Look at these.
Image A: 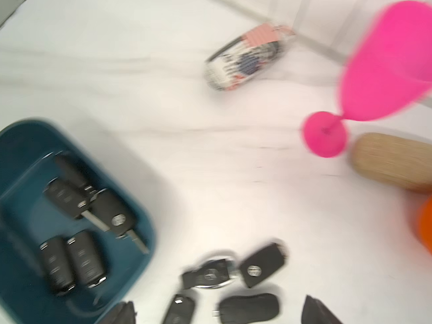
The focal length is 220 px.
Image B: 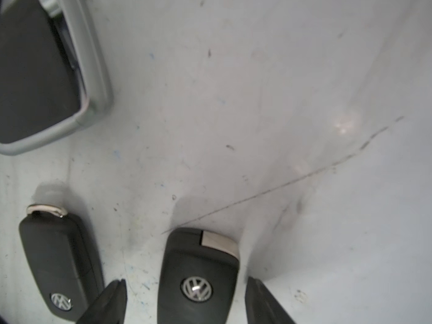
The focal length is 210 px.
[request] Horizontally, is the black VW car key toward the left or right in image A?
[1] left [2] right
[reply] [1]
